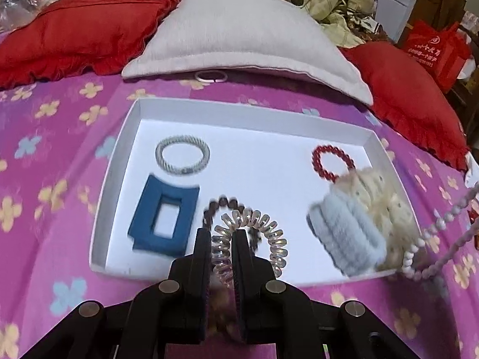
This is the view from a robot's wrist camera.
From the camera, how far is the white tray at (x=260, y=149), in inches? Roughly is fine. The camera is 12 in from the white tray at (x=260, y=149).
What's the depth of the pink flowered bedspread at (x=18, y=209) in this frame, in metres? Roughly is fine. Around 0.21 m.
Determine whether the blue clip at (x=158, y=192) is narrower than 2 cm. no
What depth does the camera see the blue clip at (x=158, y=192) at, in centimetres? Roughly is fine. It's about 22 cm away.
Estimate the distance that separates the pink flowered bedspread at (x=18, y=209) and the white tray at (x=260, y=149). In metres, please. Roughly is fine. Looks like 0.28 m.
